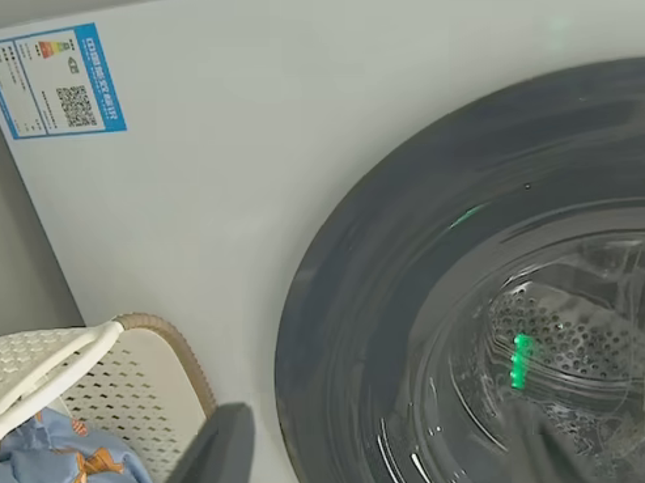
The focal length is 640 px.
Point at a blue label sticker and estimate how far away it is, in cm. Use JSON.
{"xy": [47, 68], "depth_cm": 40.3}
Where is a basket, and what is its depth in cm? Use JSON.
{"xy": [106, 393], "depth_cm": 47.8}
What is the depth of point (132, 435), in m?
0.494
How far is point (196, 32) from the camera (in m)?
0.363
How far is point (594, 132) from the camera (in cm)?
29.4
